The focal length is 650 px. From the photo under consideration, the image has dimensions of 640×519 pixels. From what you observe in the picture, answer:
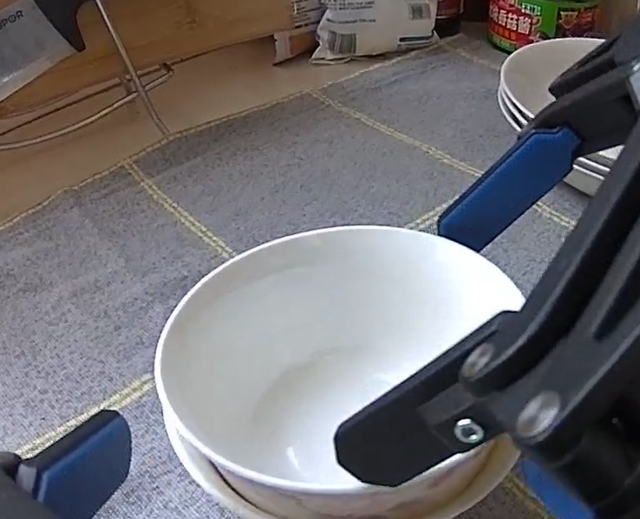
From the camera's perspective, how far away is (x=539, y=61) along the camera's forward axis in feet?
1.341

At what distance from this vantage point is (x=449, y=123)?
1.374 ft

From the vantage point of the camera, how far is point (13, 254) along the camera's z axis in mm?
321

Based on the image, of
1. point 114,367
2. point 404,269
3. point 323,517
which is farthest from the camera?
point 114,367

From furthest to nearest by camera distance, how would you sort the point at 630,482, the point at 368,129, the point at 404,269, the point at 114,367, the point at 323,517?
the point at 368,129 → the point at 114,367 → the point at 404,269 → the point at 323,517 → the point at 630,482

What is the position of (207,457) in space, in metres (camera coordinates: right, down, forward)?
(-0.027, 0.047, 0.149)

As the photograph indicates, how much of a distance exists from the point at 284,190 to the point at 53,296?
0.140 meters

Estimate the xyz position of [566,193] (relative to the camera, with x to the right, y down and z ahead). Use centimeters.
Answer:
(14.2, -3.8, 35.3)

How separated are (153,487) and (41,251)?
0.525 ft

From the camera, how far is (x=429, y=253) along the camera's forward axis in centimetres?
21.2

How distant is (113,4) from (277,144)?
13.6 cm

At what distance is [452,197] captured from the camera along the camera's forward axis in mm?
355

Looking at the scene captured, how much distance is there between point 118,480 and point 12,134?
1.232ft

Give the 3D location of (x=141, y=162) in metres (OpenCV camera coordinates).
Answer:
(-0.110, -0.060, 0.389)

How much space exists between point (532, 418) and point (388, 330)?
143 mm

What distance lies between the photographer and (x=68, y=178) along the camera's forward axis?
0.379 metres

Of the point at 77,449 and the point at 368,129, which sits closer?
the point at 77,449

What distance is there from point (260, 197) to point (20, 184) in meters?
0.159

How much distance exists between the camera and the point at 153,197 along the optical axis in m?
0.361

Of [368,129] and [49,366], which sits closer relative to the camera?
[49,366]

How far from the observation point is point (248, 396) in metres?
0.202

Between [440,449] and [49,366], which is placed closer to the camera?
[440,449]

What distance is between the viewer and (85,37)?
1.158ft
